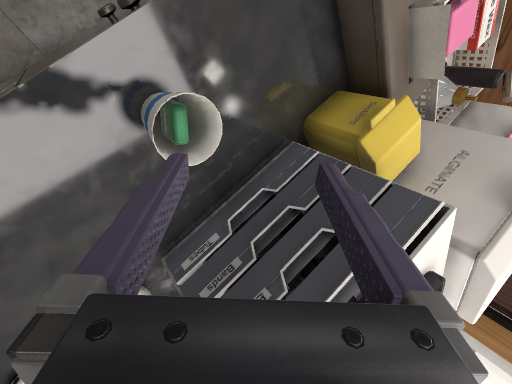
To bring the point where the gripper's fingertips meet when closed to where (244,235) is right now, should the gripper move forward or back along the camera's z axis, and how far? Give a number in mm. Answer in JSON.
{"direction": "forward", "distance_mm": 165}

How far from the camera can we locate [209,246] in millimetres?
344

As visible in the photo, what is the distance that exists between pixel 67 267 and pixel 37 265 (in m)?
0.028

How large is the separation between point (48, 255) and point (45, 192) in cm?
7.5

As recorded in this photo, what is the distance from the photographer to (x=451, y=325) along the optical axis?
7.1 cm

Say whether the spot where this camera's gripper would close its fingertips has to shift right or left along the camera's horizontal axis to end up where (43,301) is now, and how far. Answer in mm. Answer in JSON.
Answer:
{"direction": "left", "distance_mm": 51}

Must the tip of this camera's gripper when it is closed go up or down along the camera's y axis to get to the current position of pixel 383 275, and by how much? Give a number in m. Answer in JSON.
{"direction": "down", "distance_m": 0.041}

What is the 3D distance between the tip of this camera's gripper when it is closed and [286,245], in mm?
155

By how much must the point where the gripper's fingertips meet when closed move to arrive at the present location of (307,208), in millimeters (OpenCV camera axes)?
(64, 34, 153)

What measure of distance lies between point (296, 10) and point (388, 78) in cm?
16.3

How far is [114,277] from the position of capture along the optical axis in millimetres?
77

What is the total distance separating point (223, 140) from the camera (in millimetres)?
354

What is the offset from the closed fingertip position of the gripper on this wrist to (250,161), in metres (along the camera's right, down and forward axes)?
(-0.007, -0.032, 0.228)

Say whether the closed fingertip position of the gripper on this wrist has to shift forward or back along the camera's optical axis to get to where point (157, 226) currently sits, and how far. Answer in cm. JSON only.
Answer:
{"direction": "back", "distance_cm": 5.9}

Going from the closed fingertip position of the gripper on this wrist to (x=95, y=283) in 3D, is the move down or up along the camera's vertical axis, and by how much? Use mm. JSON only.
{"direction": "down", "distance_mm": 39}

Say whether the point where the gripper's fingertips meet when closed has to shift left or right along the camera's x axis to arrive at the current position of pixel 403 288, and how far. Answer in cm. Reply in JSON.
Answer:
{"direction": "right", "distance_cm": 4.7}

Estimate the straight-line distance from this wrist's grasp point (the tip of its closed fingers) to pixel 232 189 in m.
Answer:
0.233

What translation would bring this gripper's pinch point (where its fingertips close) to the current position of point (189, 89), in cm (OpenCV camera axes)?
(-7.4, -10.3, 13.3)

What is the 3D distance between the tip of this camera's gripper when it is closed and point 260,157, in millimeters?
239

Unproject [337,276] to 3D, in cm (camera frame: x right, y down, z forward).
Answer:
(7.8, 8.1, 25.4)
